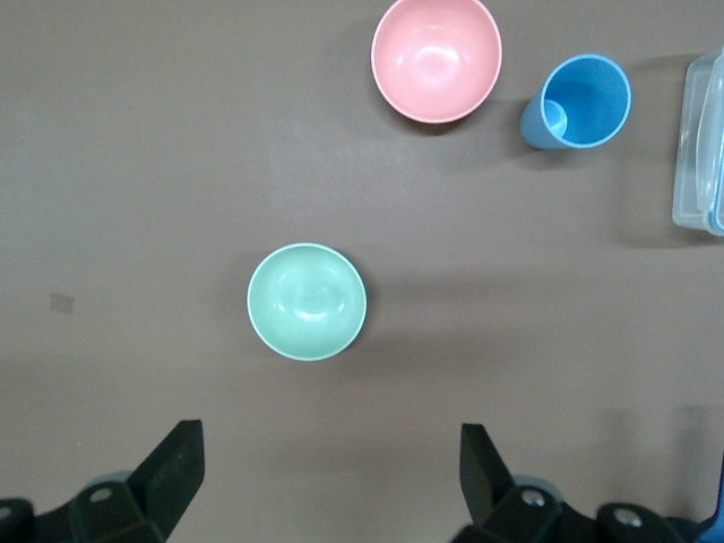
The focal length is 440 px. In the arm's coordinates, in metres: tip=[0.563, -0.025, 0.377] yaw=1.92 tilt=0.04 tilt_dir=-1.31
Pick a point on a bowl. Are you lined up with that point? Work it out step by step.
Bowl: at (306, 296)
Spot straight below the gripper: (364, 291)
Error right in the image ≈ -0.073 m
Error up in the image ≈ -0.012 m
Image right, in the arm's axes = (cos(yaw), sin(yaw)) = (cos(1.92), sin(1.92)) = (-0.342, 0.940)
Image up, in the arm's axes = (-sin(yaw), cos(yaw)) = (-0.940, -0.342)
Move = error right × image right + error up × image up = -0.073 × (-0.342, 0.940) + (-0.012) × (-0.940, -0.342) = (0.036, -0.065) m
Goal = tip + move = (0.563, -0.025) + (0.036, -0.065) = (0.599, -0.090) m
Length of the move = √(0.036² + (-0.065)²) = 0.074 m
Lined up (within 0.02 m)? 0.074 ≥ 0.02, so no
